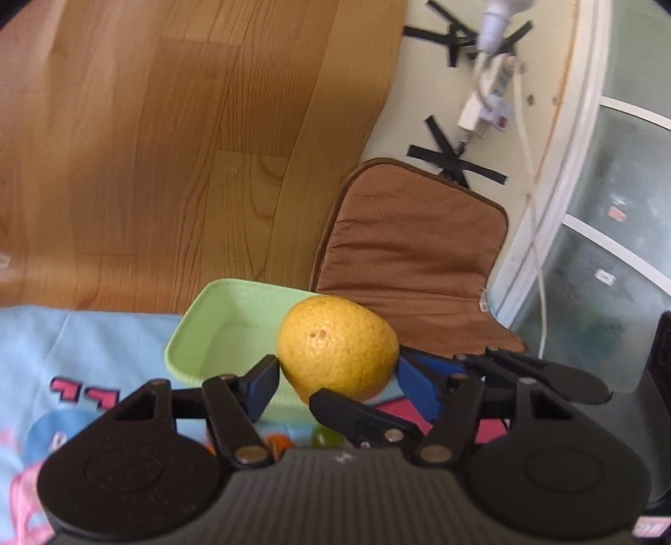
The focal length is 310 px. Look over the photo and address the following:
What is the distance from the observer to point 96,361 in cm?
23.2

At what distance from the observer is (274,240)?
0.407 metres

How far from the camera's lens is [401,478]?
5.2 cm

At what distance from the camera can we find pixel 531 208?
56.1cm

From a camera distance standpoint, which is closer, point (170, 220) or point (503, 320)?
point (170, 220)

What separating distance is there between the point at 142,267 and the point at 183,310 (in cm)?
7.9

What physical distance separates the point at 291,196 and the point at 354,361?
29.6 cm

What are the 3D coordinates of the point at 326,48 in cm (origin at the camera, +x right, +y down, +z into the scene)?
(-1.9, -26.4, 26.9)

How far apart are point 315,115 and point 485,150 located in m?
0.309

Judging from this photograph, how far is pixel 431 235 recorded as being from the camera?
477mm

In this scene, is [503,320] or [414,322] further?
[503,320]

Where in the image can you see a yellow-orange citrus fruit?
[338, 346]

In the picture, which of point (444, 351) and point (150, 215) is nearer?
point (150, 215)

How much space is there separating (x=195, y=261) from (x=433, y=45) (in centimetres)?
44.4

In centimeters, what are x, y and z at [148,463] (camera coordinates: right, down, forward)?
(-4.1, 3.7, 4.9)

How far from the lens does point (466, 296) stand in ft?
1.912

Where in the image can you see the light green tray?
(218, 331)

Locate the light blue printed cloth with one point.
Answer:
(63, 352)

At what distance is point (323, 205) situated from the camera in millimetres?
405

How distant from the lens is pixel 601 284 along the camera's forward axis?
17.16 inches

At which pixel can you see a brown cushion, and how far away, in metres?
(411, 260), 0.488 metres
